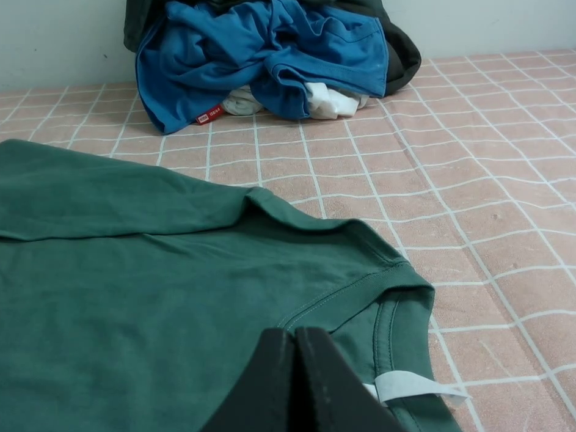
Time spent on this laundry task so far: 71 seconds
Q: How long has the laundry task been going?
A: 71 seconds
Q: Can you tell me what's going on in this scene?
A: A dark green garment lies spread out on a pinkish surface with a white grid pattern, in front of a dark gripper. Behind it is a crumpled pile of blue, black and white fabric, with a small red item poking out. The background is a plain pale wall.
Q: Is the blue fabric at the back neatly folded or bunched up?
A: Bunched up
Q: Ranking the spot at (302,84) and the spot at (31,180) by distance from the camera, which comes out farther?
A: the spot at (302,84)
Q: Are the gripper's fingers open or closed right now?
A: The gripper looks closed, with its fingers together.
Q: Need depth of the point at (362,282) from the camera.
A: about 367 mm
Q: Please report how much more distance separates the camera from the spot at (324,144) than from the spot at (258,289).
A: about 184 mm
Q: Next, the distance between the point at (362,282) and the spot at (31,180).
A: about 295 mm
